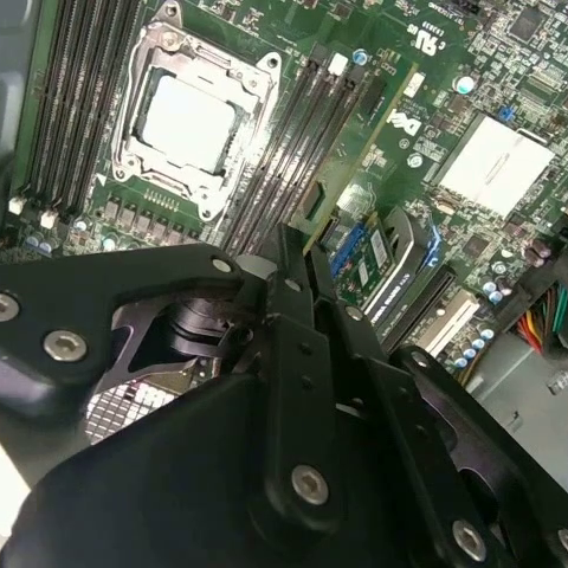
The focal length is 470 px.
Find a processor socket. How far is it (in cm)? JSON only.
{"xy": [197, 109], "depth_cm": 25.0}
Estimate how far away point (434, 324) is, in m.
0.306
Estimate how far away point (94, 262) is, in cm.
9.0
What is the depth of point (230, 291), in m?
0.116
